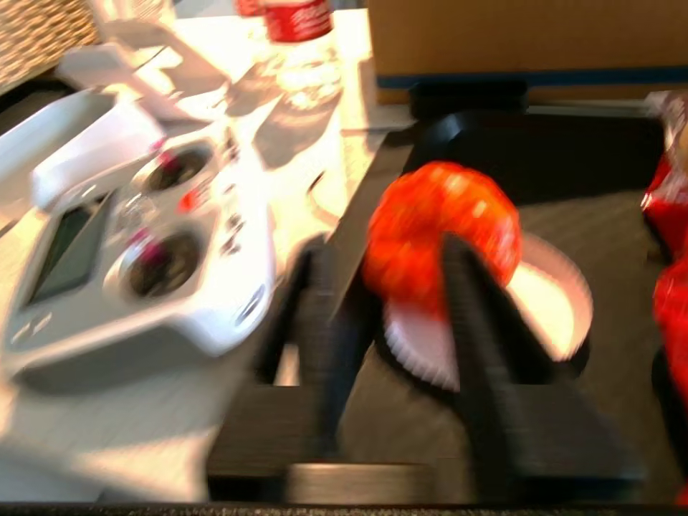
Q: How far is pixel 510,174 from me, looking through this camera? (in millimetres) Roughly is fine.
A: 342mm
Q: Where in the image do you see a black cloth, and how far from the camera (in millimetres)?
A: can't see any black cloth
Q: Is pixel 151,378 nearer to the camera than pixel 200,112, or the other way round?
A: pixel 151,378
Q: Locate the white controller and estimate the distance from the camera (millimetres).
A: 137,251, 267mm
